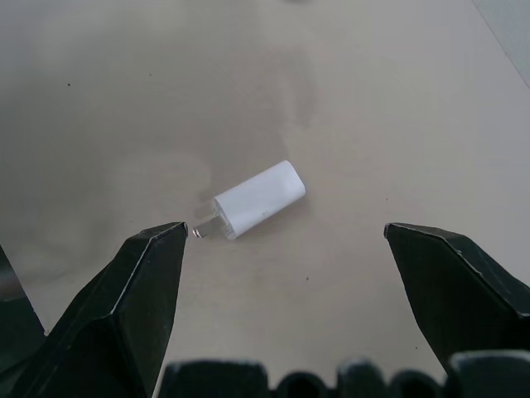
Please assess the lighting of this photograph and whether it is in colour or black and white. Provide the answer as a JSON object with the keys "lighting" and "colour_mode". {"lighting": "dim and soft", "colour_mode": "colour"}
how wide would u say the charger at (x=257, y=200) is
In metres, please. 0.022 meters
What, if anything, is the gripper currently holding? Nothing
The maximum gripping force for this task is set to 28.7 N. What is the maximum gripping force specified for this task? 28.7 N
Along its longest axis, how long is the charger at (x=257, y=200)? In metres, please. 0.066 meters
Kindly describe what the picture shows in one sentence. A small white plug-in charger lies on a plain pale surface, with the two dark jaws of an open gripper visible towards the bottom of the view.
